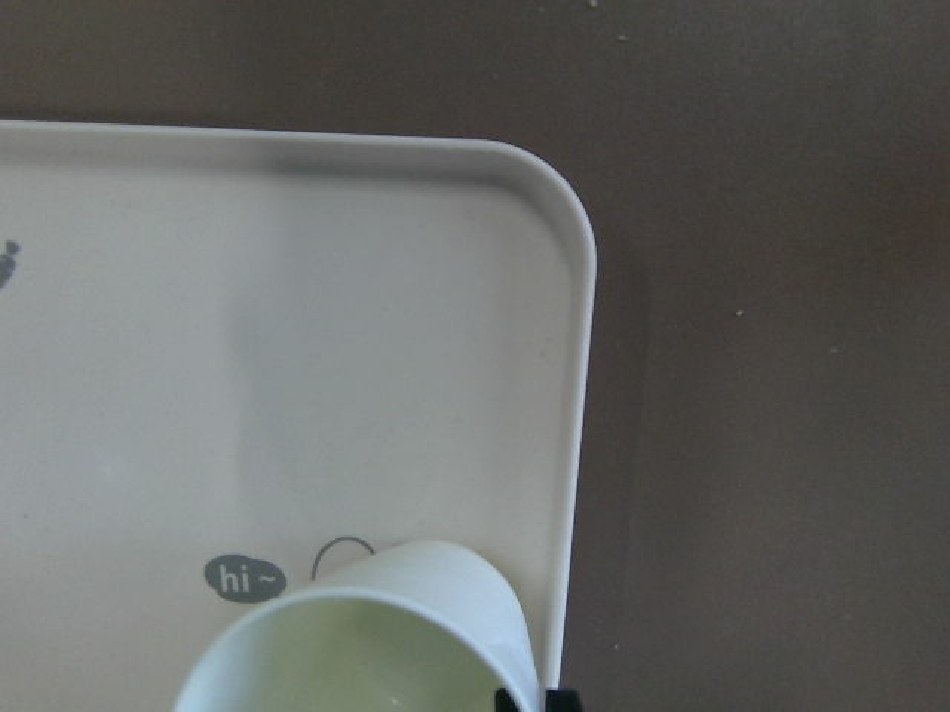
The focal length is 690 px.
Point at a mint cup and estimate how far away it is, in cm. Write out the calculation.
Location: (447, 629)
Opposite edges: (232, 626), (526, 626)
Size in pixels = 526 - 232 = 294 px
Actual size ≈ 8.1 cm
Distance from the camera = focal length * actual size / size in pixels = 690 * 8.1 / 294 = 19.0 cm
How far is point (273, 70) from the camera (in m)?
0.213
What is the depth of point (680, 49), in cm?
19.3
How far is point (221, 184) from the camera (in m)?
0.217
